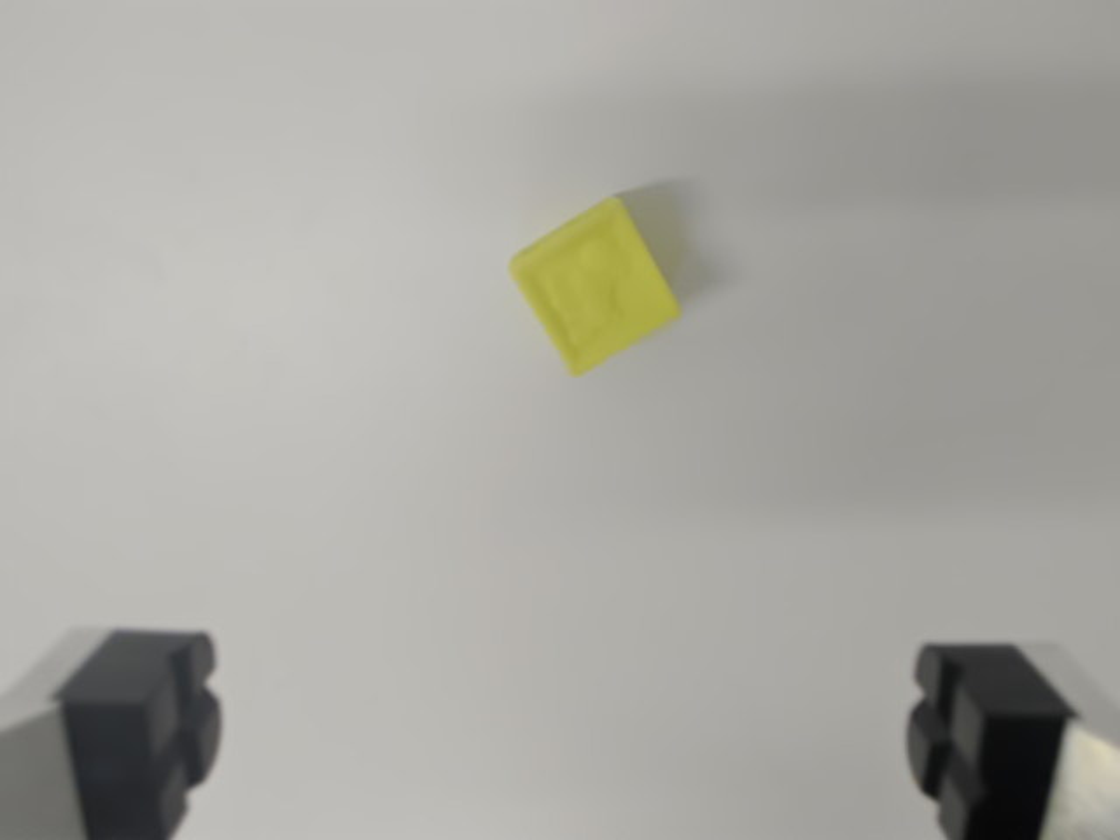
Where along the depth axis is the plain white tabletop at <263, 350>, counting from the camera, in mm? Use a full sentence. Measured from the camera, the plain white tabletop at <263, 350> is 425 millimeters away.
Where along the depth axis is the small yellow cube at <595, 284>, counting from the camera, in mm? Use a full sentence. Measured from the camera, the small yellow cube at <595, 284> is 364 millimeters away.
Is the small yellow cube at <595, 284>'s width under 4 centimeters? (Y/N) N
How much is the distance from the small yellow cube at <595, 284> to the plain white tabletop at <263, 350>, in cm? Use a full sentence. Going straight from the small yellow cube at <595, 284> to the plain white tabletop at <263, 350> covers 17.0 centimeters.
